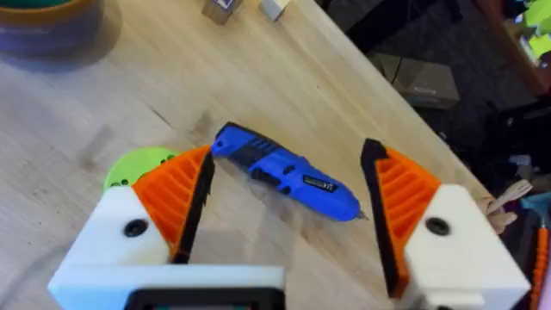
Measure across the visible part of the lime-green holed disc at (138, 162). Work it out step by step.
Actual span ≈ 6.2 cm
Opposite edges: (103, 186), (160, 148)
Apparent span = √((160 − 103)² + (186 − 148)²) = 69 px
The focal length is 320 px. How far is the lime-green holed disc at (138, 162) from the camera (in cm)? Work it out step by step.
Depth = focal length × actual span ÷ apparent span = 320 × 6.2 ÷ 69 = 28.8 cm
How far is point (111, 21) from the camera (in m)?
0.354
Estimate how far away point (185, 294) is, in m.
0.089
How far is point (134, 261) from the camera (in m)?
0.102
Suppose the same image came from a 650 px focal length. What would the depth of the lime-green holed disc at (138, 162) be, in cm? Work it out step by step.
Depth = focal length × actual span ÷ apparent span = 650 × 6.2 ÷ 69 = 58.4 cm
